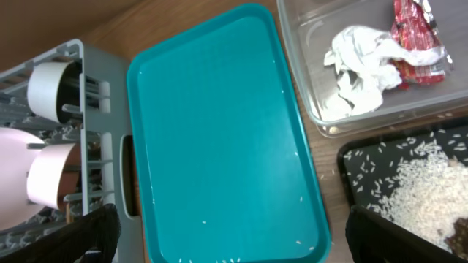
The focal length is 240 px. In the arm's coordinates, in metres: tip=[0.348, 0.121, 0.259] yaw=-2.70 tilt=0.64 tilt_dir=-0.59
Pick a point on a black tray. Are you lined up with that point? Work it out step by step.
Black tray: at (454, 126)
Going straight down, the gripper lands at: (298, 173)
Offset right in the picture ≈ 0.180 m
Offset up in the picture ≈ 0.060 m
Picture right, in the arm's axes = (cos(yaw), sin(yaw)) = (cos(-2.70), sin(-2.70)) = (-0.904, -0.427)
Picture up, in the arm's axes = (-sin(yaw), cos(yaw)) = (0.427, -0.904)
Move = offset right × picture right + offset up × picture up = 0.180 × (-0.904, -0.427) + 0.060 × (0.427, -0.904) = (-0.137, -0.131) m
Target = tip + move = (0.348, 0.121) + (-0.137, -0.131) = (0.211, -0.010) m
Length of the move = √((-0.137)² + (-0.131)²) = 0.190 m
Lined up (within 0.02 m)? 0.190 ≥ 0.02, so no
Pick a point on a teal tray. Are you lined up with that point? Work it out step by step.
Teal tray: at (231, 200)
Going straight down, the gripper lands at: (298, 173)
Offset right in the picture ≈ -0.105 m
Offset up in the picture ≈ -0.047 m
Picture right, in the arm's axes = (cos(yaw), sin(yaw)) = (cos(-2.70), sin(-2.70)) = (-0.904, -0.427)
Picture up, in the arm's axes = (-sin(yaw), cos(yaw)) = (0.427, -0.904)
Move = offset right × picture right + offset up × picture up = -0.105 × (-0.904, -0.427) + (-0.047) × (0.427, -0.904) = (0.075, 0.087) m
Target = tip + move = (0.348, 0.121) + (0.075, 0.087) = (0.423, 0.208) m
Length of the move = √(0.075² + 0.087²) = 0.115 m
Lined up (within 0.02 m)? 0.115 ≥ 0.02, so no
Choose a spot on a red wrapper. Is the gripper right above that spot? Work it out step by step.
Red wrapper: at (412, 31)
Going straight down, the gripper lands at: (298, 173)
Offset right in the picture ≈ 0.138 m
Offset up in the picture ≈ 0.173 m
Picture right, in the arm's axes = (cos(yaw), sin(yaw)) = (cos(-2.70), sin(-2.70)) = (-0.904, -0.427)
Picture up, in the arm's axes = (-sin(yaw), cos(yaw)) = (0.427, -0.904)
Move = offset right × picture right + offset up × picture up = 0.138 × (-0.904, -0.427) + 0.173 × (0.427, -0.904) = (-0.051, -0.215) m
Target = tip + move = (0.348, 0.121) + (-0.051, -0.215) = (0.297, -0.094) m
Length of the move = √((-0.051)² + (-0.215)²) = 0.221 m
Lined up (within 0.02 m)? 0.221 ≥ 0.02, so no
